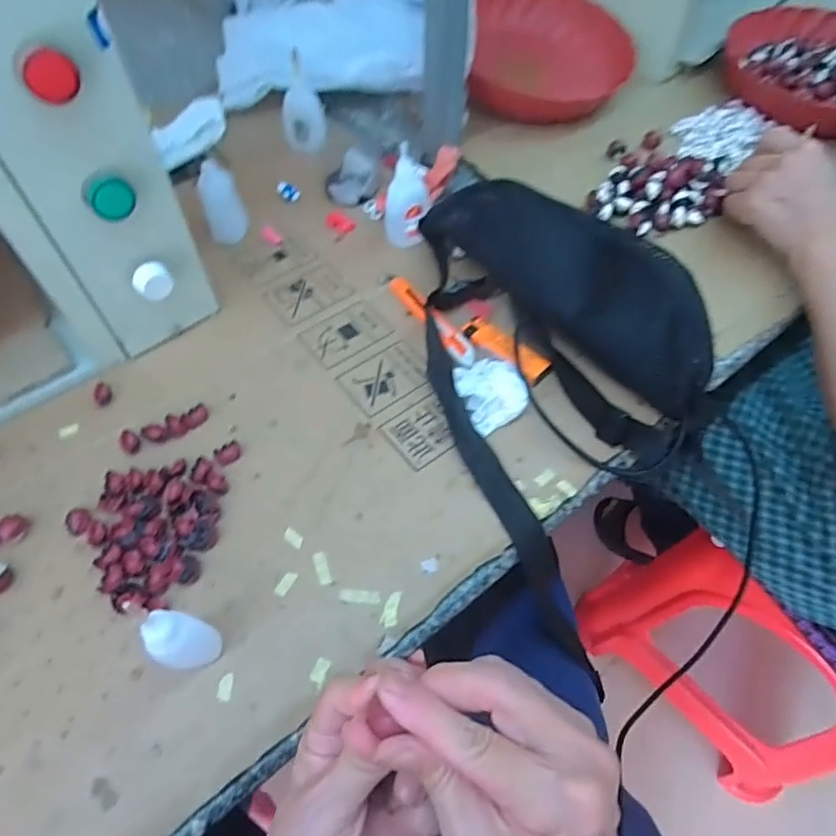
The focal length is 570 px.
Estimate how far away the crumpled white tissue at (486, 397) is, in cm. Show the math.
Opposite edges: (477, 360), (508, 424)
Actual span ≈ 5.6 cm
Span in pixels = √((508 − 477)² + (424 − 360)²) = 71 px
Depth = focal length × actual span ÷ span in pixels = 570 × 5.6 ÷ 71 = 45.0 cm
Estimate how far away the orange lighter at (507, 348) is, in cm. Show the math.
Opposite edges: (468, 323), (545, 375)
Actual span ≈ 7.8 cm
Span in pixels = √((545 − 468)² + (375 − 323)²) = 93 px
Depth = focal length × actual span ÷ span in pixels = 570 × 7.8 ÷ 93 = 47.8 cm
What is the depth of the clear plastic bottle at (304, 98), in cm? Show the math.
Opposite edges: (292, 49), (313, 153)
Actual span ≈ 11.4 cm
Span in pixels = √((313 − 292)² + (153 − 49)²) = 106 px
Depth = focal length × actual span ÷ span in pixels = 570 × 11.4 ÷ 106 = 61.3 cm
